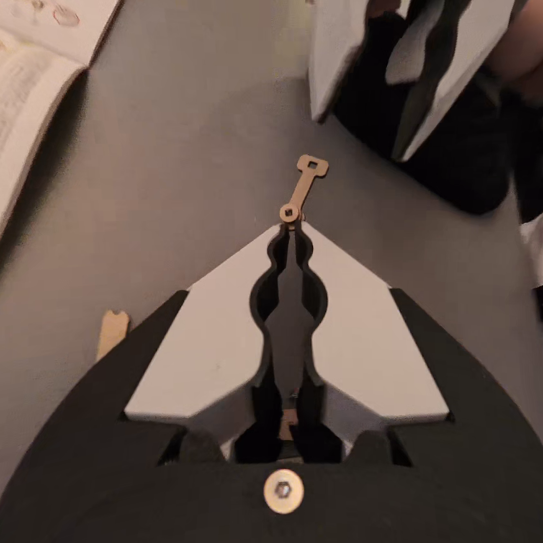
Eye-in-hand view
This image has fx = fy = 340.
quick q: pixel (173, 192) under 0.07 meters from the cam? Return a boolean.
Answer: false
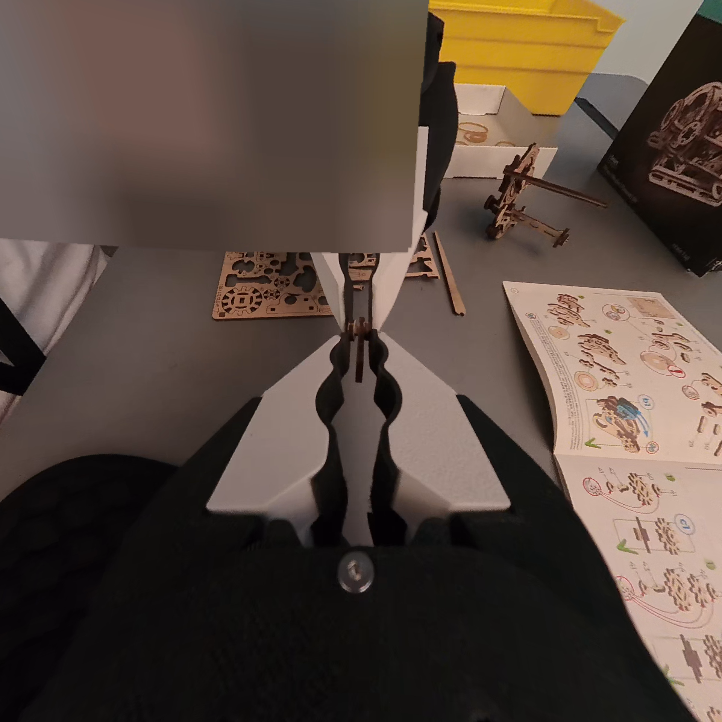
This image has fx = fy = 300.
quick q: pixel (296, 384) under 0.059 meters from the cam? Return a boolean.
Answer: false
